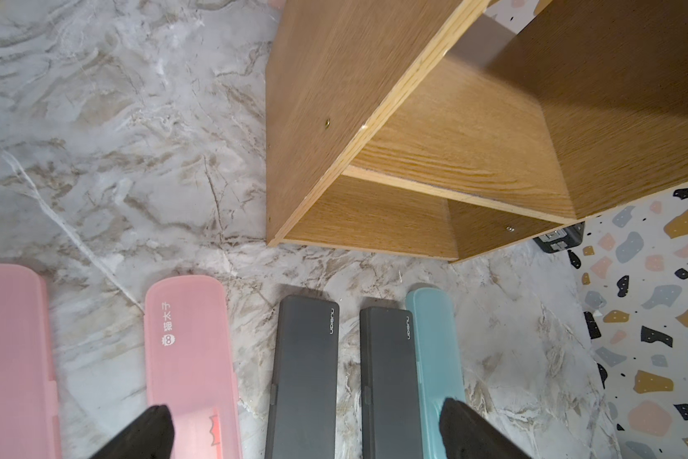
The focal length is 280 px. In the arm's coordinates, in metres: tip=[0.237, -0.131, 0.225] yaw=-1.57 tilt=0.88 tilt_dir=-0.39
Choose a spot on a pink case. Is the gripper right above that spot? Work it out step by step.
Pink case: at (191, 379)
Going straight down, the gripper lands at: (220, 381)
Offset right in the picture ≈ -0.027 m
Offset up in the picture ≈ 0.002 m
Picture right, in the arm's axes = (cos(yaw), sin(yaw)) = (cos(-1.57), sin(-1.57)) = (0.001, -1.000)
Picture up, in the arm's axes = (-sin(yaw), cos(yaw)) = (1.000, 0.001)
Move = offset right * picture right + offset up * picture up = -0.027 * (0.001, -1.000) + 0.002 * (1.000, 0.001) = (0.002, 0.027) m
New position = tip + move = (0.237, -0.131) + (0.002, 0.027) = (0.239, -0.104) m
Length of the move = sqrt(0.002^2 + 0.027^2) = 0.027 m
Lined up (within 0.02 m)? 0.027 >= 0.02, so no
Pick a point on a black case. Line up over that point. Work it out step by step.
Black case: at (301, 421)
Going straight down, the gripper lands at: (220, 381)
Offset right in the picture ≈ 0.080 m
Offset up in the picture ≈ -0.036 m
Picture right, in the arm's axes = (cos(yaw), sin(yaw)) = (cos(-1.57), sin(-1.57)) = (0.001, -1.000)
Picture up, in the arm's axes = (-sin(yaw), cos(yaw)) = (1.000, 0.001)
Move = offset right * picture right + offset up * picture up = 0.080 * (0.001, -1.000) + (-0.036) * (1.000, 0.001) = (-0.036, -0.080) m
New position = tip + move = (0.237, -0.131) + (-0.036, -0.080) = (0.201, -0.211) m
Length of the move = sqrt((-0.036)^2 + (-0.080)^2) = 0.088 m
Lined up already (within 0.02 m)? 0.088 >= 0.02, so no
